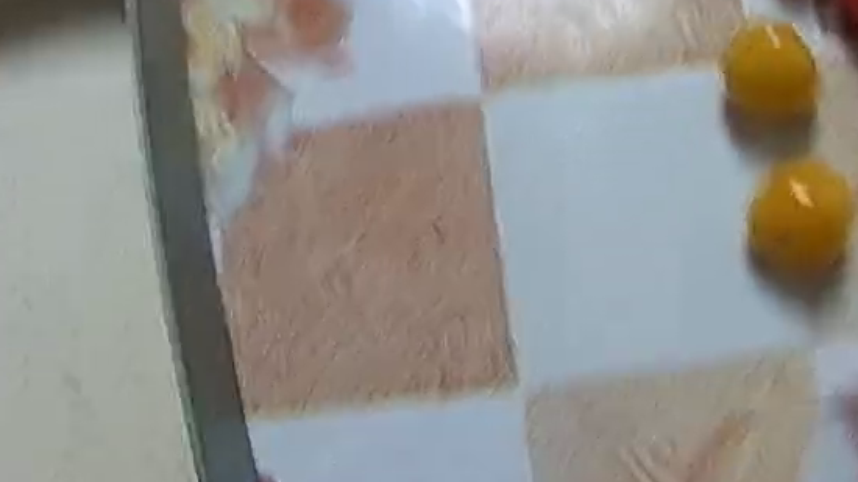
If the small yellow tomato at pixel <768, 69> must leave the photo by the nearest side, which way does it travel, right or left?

right

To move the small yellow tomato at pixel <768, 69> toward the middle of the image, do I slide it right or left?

left

